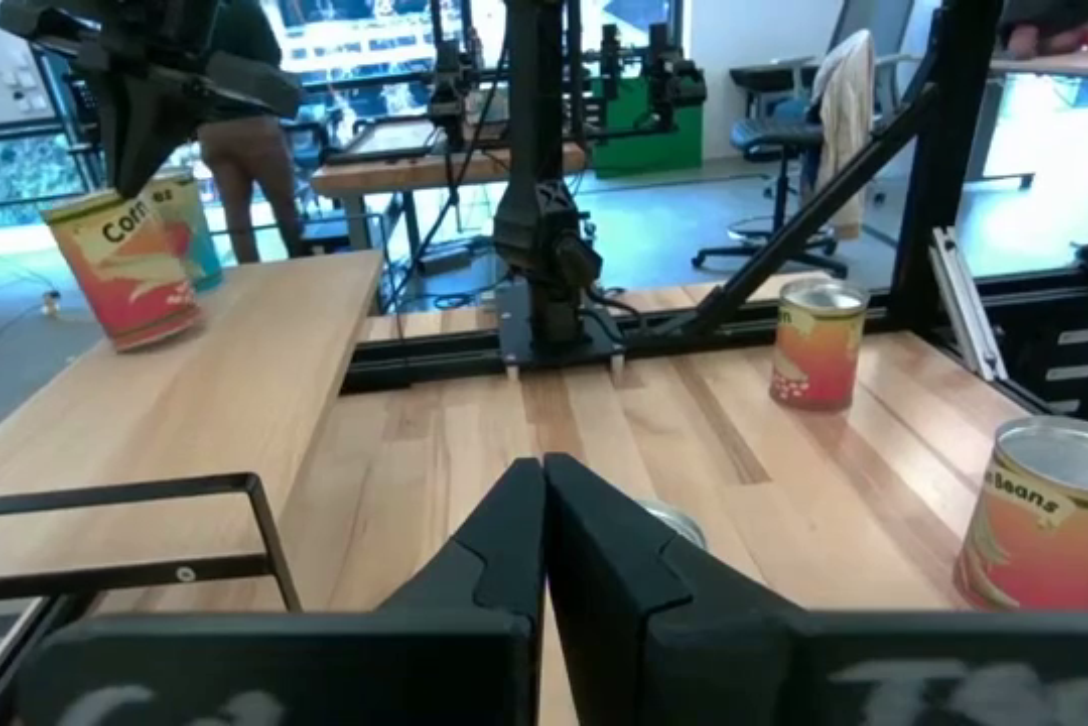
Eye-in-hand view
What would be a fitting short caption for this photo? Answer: Robot gripper among food cans
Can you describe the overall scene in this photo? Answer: A black gripper reaches over a wooden work surface where labelled food cans stand, with more cans on a raised wooden board to the left. Behind it are black robot equipment, an office chair with a light cloth draped over it, and a person standing near bright windows.
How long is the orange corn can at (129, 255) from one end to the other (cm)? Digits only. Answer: 10.2
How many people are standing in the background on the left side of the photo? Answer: There is one person standing there.
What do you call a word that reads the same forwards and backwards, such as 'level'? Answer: A word like that is called a palindrome.
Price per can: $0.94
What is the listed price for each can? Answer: Each can is listed at $0.94.
